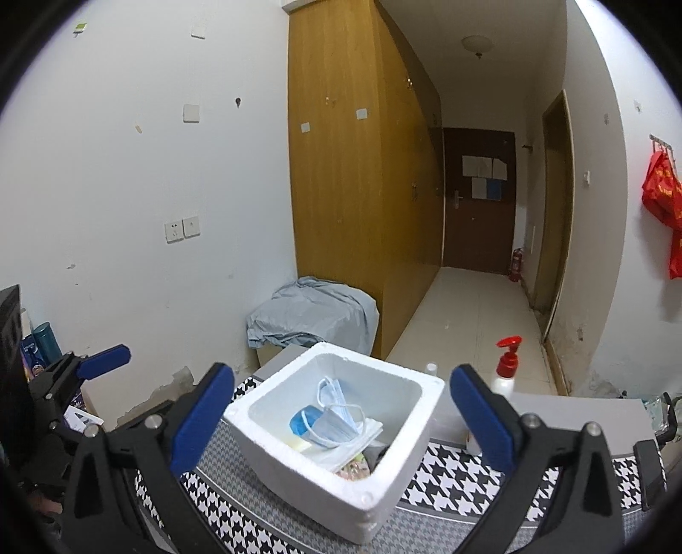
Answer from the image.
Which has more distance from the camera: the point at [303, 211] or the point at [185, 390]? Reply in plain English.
Of the point at [185, 390] and the point at [303, 211], the more distant from the viewpoint is the point at [303, 211].

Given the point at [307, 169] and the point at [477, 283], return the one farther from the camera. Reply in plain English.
Of the pair the point at [307, 169] and the point at [477, 283], the one farther out is the point at [477, 283].

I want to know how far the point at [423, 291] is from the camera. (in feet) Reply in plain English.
The range from the camera to the point at [423, 291] is 8.4 ft.

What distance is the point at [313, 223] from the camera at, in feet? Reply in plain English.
The point at [313, 223] has a depth from the camera of 4.9 ft.

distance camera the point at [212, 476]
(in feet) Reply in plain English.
The distance between the lens and the point at [212, 476] is 0.9 ft.

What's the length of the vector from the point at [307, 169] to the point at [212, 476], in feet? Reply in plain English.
Going straight from the point at [307, 169] to the point at [212, 476] covers 4.9 ft.

